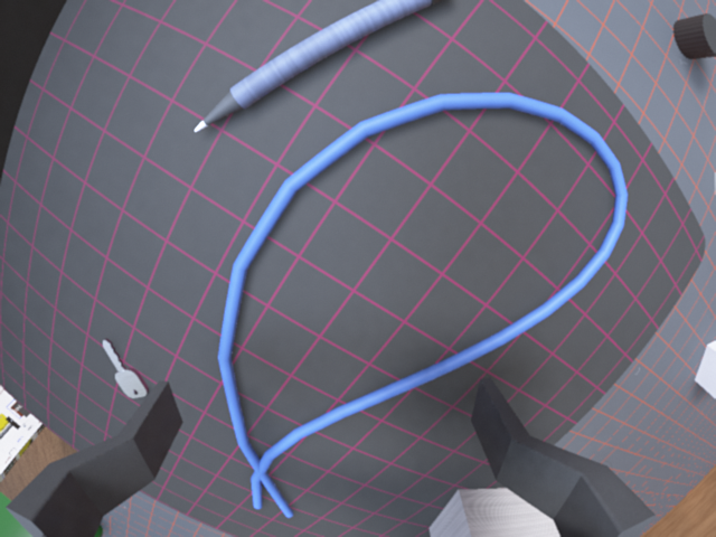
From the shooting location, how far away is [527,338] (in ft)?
0.513

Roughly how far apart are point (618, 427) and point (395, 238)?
221 mm

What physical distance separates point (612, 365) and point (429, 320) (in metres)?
0.126

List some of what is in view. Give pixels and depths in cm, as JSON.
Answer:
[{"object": "pen", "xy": [311, 54], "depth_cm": 10.6}, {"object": "key", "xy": [126, 375], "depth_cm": 15.7}, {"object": "cap", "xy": [684, 44], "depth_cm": 9.9}]

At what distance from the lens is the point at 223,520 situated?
0.209 metres

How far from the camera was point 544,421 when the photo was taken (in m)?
0.177

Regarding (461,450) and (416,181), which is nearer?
(416,181)

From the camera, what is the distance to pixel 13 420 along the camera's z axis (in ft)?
2.576

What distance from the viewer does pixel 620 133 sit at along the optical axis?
123 mm

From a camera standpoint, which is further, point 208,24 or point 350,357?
point 350,357

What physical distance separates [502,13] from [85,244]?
21.4 cm

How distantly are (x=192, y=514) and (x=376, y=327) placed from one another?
0.735ft

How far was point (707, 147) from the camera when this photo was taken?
122 millimetres

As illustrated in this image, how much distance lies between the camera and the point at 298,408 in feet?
0.548

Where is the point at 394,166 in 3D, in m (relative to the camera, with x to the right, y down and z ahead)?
(0.014, -0.039, 0.129)

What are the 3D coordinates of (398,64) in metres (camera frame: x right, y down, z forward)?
(0.015, -0.076, 0.116)

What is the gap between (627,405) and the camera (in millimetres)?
180

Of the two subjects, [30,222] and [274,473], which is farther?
[274,473]
